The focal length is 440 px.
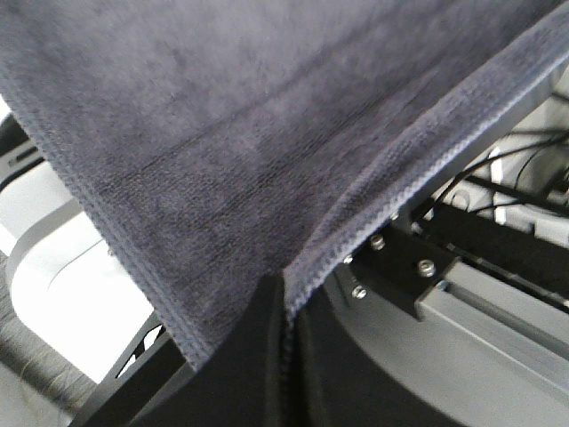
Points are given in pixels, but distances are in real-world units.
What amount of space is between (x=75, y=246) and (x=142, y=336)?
5.02 inches

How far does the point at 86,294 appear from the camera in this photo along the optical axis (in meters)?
0.450

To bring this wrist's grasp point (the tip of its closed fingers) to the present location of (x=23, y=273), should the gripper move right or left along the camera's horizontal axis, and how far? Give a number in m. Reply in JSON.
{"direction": "left", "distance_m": 0.244}

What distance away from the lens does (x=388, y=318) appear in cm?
30.8

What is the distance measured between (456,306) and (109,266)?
339mm

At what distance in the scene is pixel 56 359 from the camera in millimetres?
1040

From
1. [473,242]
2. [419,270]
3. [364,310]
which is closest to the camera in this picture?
[419,270]

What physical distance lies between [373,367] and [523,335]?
0.197 m

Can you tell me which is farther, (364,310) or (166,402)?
(364,310)

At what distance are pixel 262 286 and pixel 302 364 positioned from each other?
0.102 ft

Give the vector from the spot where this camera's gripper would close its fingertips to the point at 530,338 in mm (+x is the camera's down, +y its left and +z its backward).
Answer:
(44, -130, -111)

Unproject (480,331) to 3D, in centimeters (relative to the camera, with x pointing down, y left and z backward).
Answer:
(7.5, -10.8, -24.1)

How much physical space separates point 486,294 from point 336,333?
0.200 meters

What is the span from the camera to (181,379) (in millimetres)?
301

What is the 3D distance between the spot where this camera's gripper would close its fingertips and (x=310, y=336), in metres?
0.035

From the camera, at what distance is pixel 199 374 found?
7.4 centimetres

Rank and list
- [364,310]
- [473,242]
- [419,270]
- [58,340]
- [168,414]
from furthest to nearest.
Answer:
1. [58,340]
2. [473,242]
3. [364,310]
4. [419,270]
5. [168,414]

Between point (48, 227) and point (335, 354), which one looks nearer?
point (335, 354)

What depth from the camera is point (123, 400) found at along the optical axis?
297mm

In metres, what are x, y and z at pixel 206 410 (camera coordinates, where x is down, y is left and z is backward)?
(0.030, 0.011, -0.062)

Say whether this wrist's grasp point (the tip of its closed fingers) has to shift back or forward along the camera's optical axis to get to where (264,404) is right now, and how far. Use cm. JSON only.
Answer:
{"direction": "back", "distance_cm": 5.7}

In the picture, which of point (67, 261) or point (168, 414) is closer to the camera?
point (168, 414)

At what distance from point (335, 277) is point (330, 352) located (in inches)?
8.95

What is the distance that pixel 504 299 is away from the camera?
24.8cm

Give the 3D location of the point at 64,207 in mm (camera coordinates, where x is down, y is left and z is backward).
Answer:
(13, 216, -437)

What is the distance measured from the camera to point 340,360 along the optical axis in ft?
0.254

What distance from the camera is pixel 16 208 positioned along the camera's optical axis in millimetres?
524
